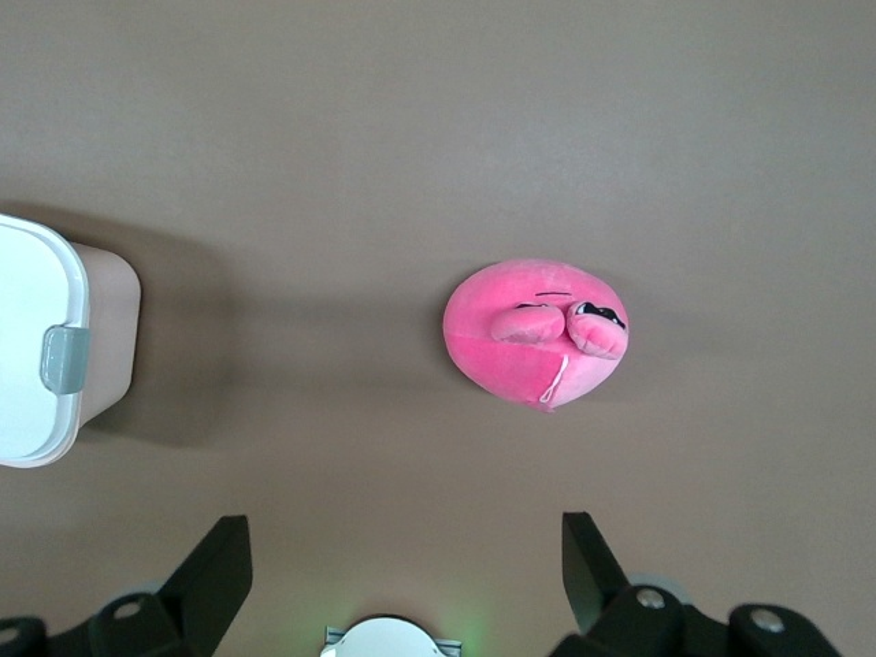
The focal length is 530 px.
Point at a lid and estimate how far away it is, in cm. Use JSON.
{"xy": [44, 281], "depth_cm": 48.6}
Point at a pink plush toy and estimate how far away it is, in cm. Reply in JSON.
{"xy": [537, 329], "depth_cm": 43.1}
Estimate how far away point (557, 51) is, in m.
0.562
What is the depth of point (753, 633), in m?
0.092
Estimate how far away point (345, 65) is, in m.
0.576
